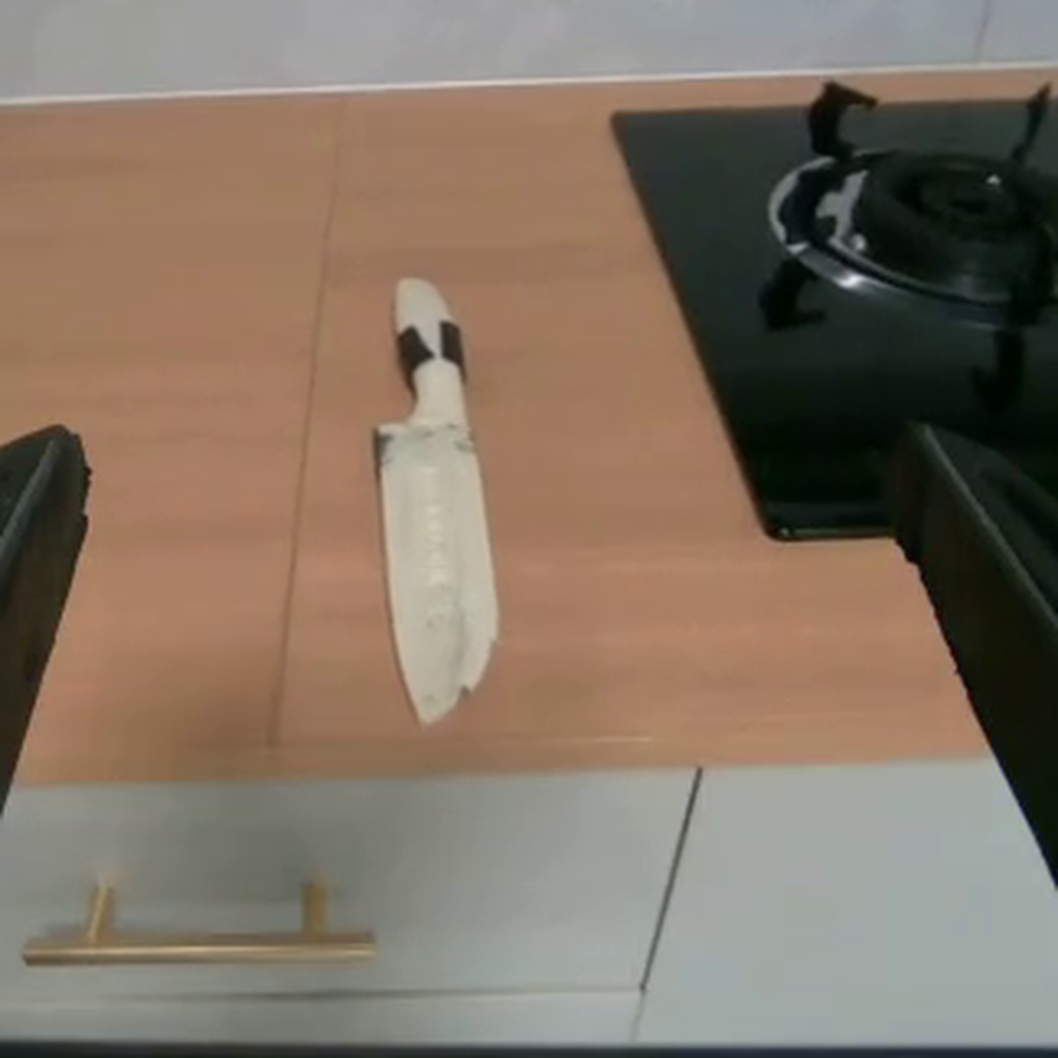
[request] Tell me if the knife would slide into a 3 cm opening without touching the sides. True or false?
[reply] false
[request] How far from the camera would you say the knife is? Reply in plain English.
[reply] I'd estimate 40.9 cm.
